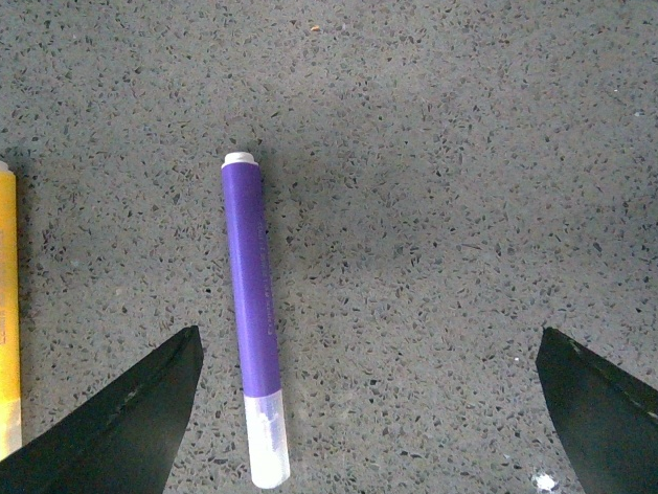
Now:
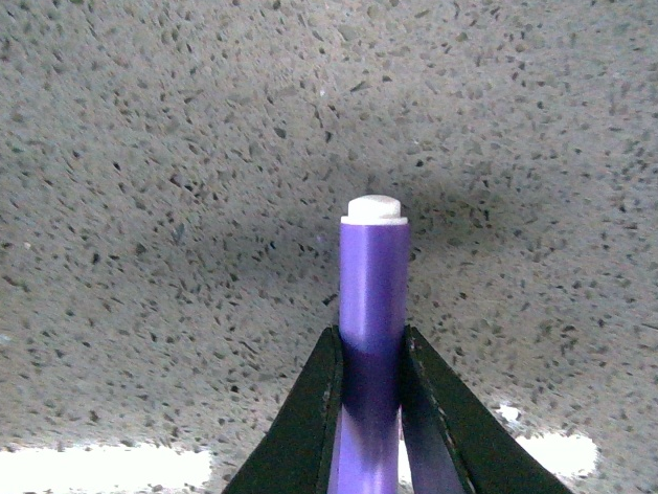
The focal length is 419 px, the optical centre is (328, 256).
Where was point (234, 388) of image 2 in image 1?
[208, 290]
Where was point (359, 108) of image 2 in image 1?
[277, 125]
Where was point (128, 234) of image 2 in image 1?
[148, 200]
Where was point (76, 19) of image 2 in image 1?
[127, 89]
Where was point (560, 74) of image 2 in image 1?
[390, 100]
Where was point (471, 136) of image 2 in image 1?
[341, 136]
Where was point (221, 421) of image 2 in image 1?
[200, 311]
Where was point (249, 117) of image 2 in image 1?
[216, 133]
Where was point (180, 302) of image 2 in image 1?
[177, 238]
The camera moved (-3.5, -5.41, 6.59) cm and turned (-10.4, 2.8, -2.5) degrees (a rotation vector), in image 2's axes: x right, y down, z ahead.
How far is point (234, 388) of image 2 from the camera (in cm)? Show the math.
In image 1: (208, 290)
Lens distortion: small
Corrected for the turn = (208, 290) rotated by (10.4, -2.8, 2.5) degrees = (185, 208)
Parallax in y = 208 - 388 = -180 px
Pixels from centre = 208 - 256 = -48 px
Depth = (focal length * move down - pixels from centre * move ahead) / parallax = (419 * (-5.41) - (-48) * 6.59) / (-180) = (-2266.79 - (-316.32)) / (-180) = -1950.47 / (-180) = 10.8 cm
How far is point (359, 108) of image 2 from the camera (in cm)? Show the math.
In image 1: (277, 125)
Lens distortion: small
Corrected for the turn = (277, 125) rotated by (10.4, -2.8, 2.5) degrees = (259, 31)
Parallax in x = 259 - 359 = -100 px
Pixels from centre = 259 - 328 = -69 px
Depth = (focal length * move right - pixels from centre * move ahead) / parallax = (419 * (-3.5) - (-69) * 6.59) / (-100) = (-1466.5 - (-454.71)) / (-100) = -1011.79 / (-100) = 10.1 cm
